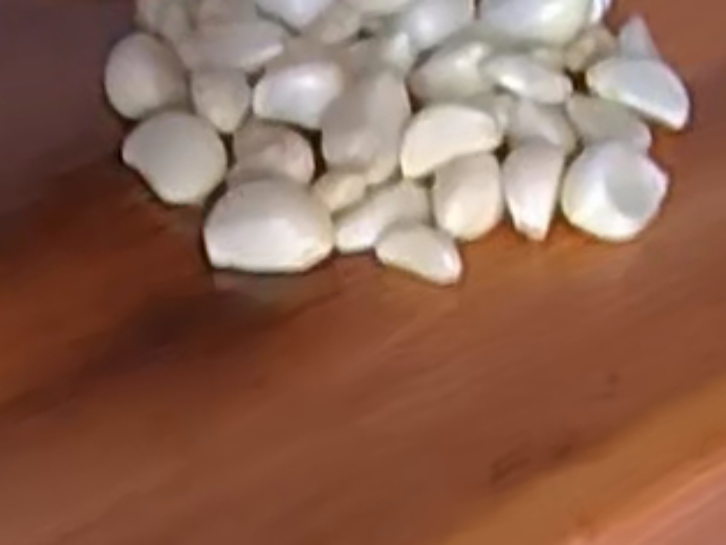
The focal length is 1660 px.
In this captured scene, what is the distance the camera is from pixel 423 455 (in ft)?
1.110

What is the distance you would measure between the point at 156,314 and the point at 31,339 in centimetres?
2.8

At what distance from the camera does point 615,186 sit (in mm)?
375

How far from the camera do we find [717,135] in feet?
1.360

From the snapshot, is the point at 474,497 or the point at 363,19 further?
the point at 363,19

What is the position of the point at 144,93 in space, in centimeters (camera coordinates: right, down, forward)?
(-5.3, -4.4, 41.8)

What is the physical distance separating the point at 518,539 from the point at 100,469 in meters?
0.088

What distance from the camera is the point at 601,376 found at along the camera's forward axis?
35.1cm

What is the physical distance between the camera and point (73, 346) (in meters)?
0.371

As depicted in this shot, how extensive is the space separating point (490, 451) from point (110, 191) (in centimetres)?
12.6

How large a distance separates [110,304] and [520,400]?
0.322 ft

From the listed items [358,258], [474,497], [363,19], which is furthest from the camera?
[363,19]

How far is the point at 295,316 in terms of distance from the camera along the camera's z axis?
14.68 inches

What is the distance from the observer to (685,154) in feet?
1.340

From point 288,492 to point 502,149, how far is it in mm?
103

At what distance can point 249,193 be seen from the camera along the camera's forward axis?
38.4cm

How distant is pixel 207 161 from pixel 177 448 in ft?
0.271

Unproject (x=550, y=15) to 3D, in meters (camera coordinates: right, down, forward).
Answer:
(0.048, -0.066, 0.427)

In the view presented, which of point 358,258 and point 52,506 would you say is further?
point 358,258

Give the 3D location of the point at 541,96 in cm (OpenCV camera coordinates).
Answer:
(4.4, -4.3, 40.7)

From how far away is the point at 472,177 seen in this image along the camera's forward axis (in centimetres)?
38.3

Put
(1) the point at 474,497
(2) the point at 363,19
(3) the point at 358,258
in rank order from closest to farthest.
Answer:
(1) the point at 474,497 → (3) the point at 358,258 → (2) the point at 363,19
